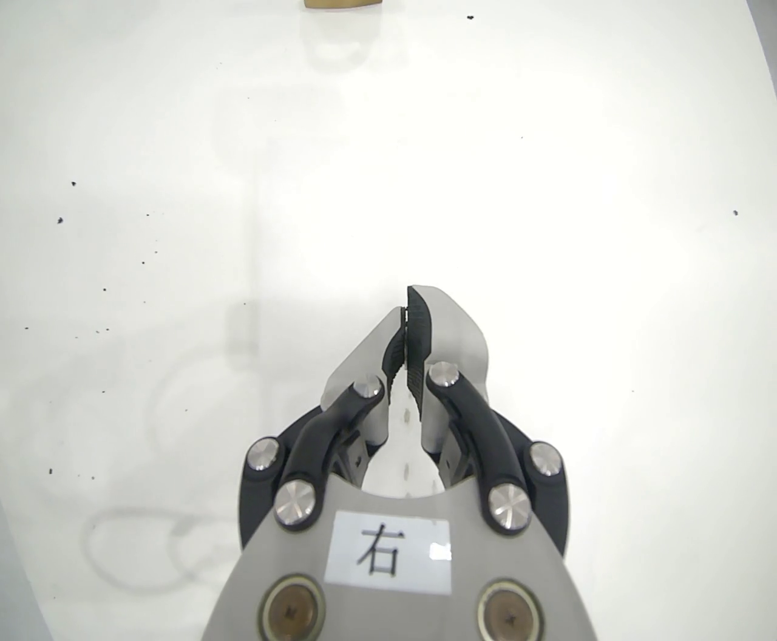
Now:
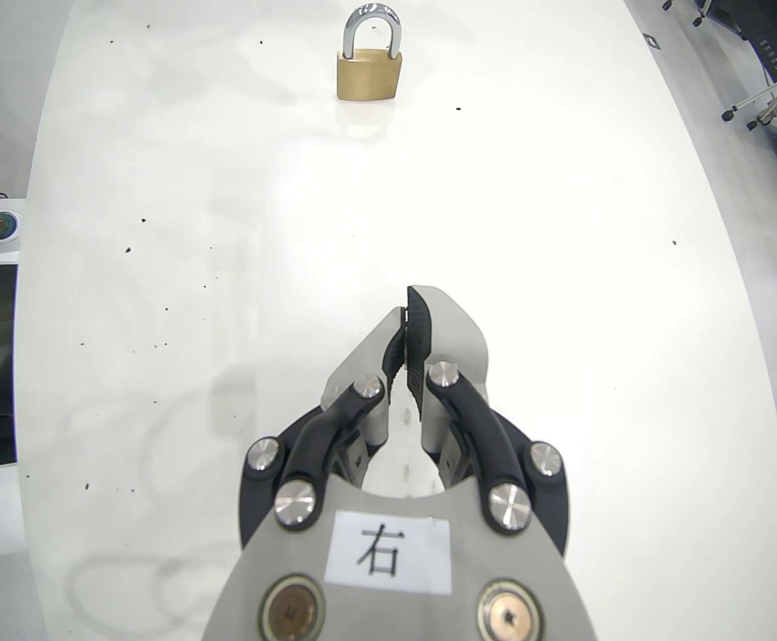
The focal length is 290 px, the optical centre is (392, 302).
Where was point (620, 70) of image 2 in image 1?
out of view
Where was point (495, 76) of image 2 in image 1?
out of view
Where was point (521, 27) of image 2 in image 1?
out of view
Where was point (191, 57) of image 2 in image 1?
out of view
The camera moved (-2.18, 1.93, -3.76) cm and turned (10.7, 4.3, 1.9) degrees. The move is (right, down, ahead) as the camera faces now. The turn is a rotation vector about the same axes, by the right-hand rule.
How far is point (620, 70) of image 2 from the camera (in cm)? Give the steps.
Same point in image 1: out of view, so can't triangulate
Depth ≈ 29.3 cm
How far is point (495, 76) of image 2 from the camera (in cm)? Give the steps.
Same point in image 1: out of view, so can't triangulate
Depth ≈ 25.3 cm
